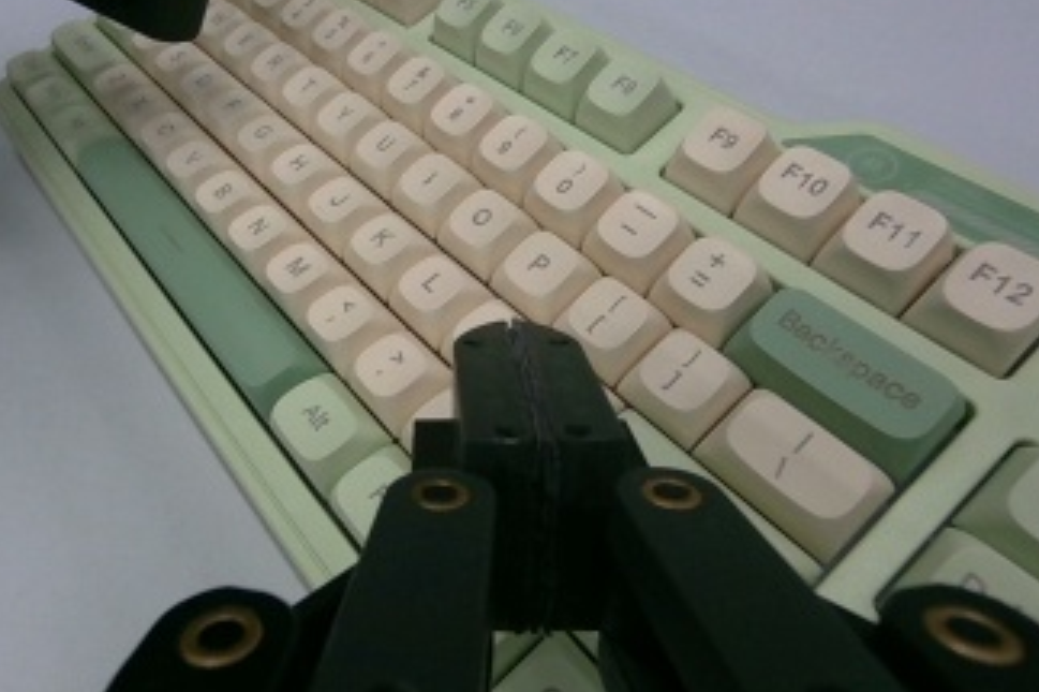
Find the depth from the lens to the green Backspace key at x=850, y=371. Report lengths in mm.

The depth is 118 mm.

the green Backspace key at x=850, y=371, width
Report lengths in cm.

roughly 2 cm

